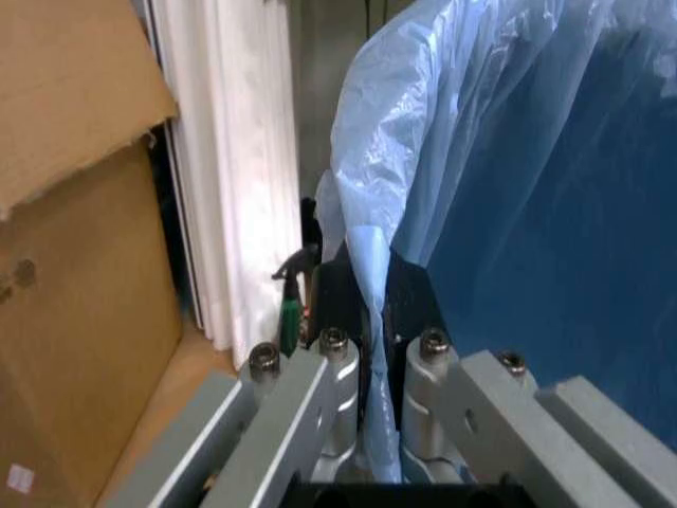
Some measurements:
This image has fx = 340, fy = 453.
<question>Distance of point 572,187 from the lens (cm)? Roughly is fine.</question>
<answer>That's 20 cm.</answer>
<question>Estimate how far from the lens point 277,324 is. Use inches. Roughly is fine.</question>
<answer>It's about 30 in away.</answer>
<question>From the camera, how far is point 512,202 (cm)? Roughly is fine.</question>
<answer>That's 21 cm.</answer>
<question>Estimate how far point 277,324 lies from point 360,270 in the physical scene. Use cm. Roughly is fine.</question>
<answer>Around 68 cm.</answer>
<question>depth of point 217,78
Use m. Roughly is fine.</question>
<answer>It's 0.55 m away.</answer>
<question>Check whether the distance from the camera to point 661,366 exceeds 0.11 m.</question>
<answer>yes</answer>
